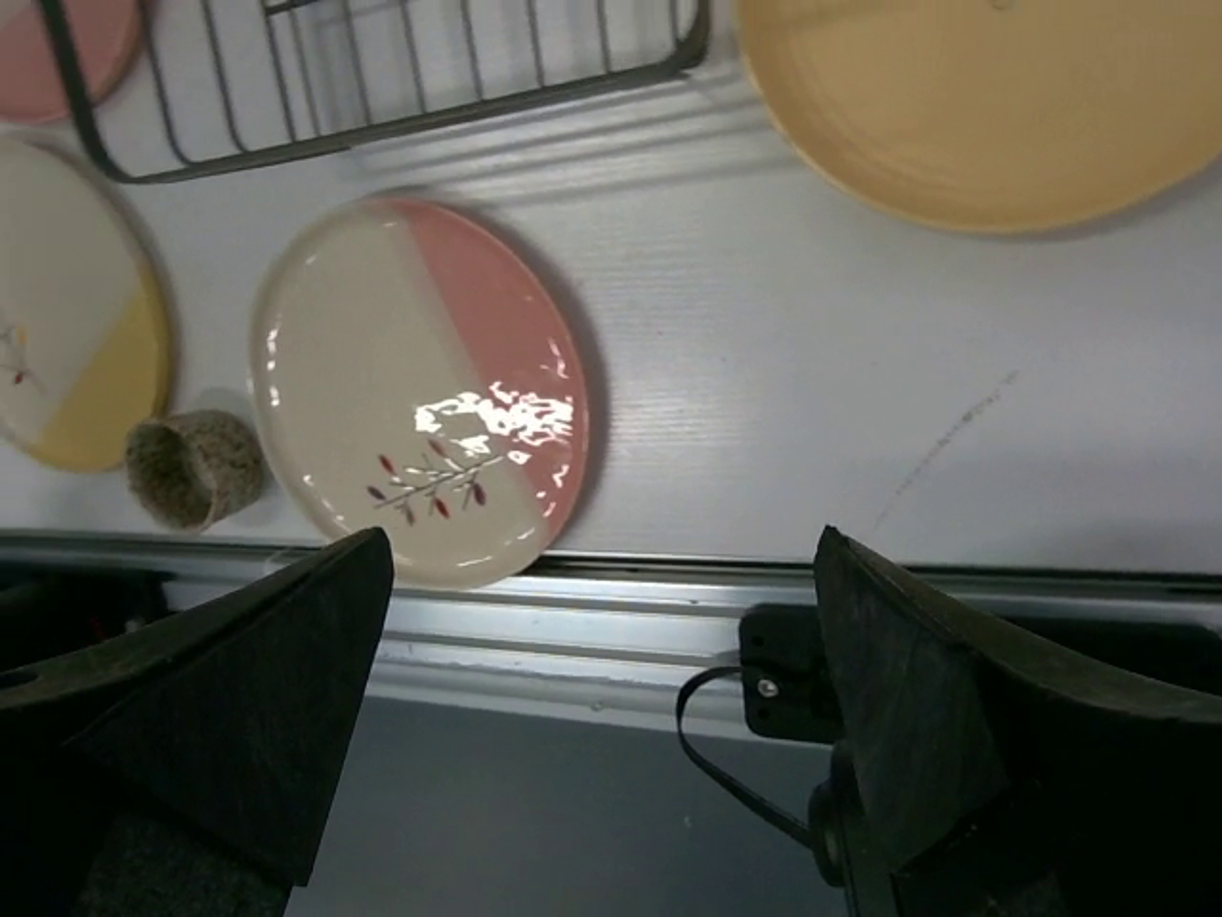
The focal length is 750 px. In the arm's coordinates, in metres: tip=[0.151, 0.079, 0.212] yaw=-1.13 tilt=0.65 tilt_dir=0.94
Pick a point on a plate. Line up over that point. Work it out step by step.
Plate: at (422, 405)
Going straight down, the gripper lands at: (779, 362)
Error right in the picture ≈ -0.185 m
Error up in the picture ≈ -0.033 m
Picture right, in the arm's axes = (cos(yaw), sin(yaw)) = (cos(-1.13), sin(-1.13)) = (0.427, -0.904)
Picture up, in the arm's axes = (-sin(yaw), cos(yaw)) = (0.904, 0.427)
Move = error right * picture right + error up * picture up = -0.185 * (0.427, -0.904) + (-0.033) * (0.904, 0.427) = (-0.109, 0.153) m
New position = tip + move = (0.151, 0.079) + (-0.109, 0.153) = (0.042, 0.232) m
Distance to move = sqrt((-0.109)^2 + 0.153^2) = 0.188 m
Lined up to begin with (within 0.02 m)? 0.188 >= 0.02, so no
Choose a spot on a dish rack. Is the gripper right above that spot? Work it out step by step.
Dish rack: at (337, 75)
Going straight down, the gripper lands at: (779, 362)
Error right in the picture ≈ -0.222 m
Error up in the picture ≈ 0.129 m
Picture right, in the arm's axes = (cos(yaw), sin(yaw)) = (cos(-1.13), sin(-1.13)) = (0.427, -0.904)
Picture up, in the arm's axes = (-sin(yaw), cos(yaw)) = (0.904, 0.427)
Move = error right * picture right + error up * picture up = -0.222 * (0.427, -0.904) + 0.129 * (0.904, 0.427) = (0.022, 0.256) m
New position = tip + move = (0.151, 0.079) + (0.022, 0.256) = (0.173, 0.335) m
Distance to move = sqrt(0.022^2 + 0.256^2) = 0.257 m
Lined up (within 0.02 m)? 0.257 >= 0.02, so no
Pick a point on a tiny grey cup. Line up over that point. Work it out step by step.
Tiny grey cup: at (167, 449)
Going straight down, the gripper lands at: (779, 362)
Error right in the picture ≈ -0.366 m
Error up in the picture ≈ -0.074 m
Picture right, in the arm's axes = (cos(yaw), sin(yaw)) = (cos(-1.13), sin(-1.13)) = (0.427, -0.904)
Picture up, in the arm's axes = (-sin(yaw), cos(yaw)) = (0.904, 0.427)
Move = error right * picture right + error up * picture up = -0.366 * (0.427, -0.904) + (-0.074) * (0.904, 0.427) = (-0.223, 0.299) m
New position = tip + move = (0.151, 0.079) + (-0.223, 0.299) = (-0.072, 0.378) m
Distance to move = sqrt((-0.223)^2 + 0.299^2) = 0.373 m
Lined up to begin with (within 0.02 m)? 0.373 >= 0.02, so no
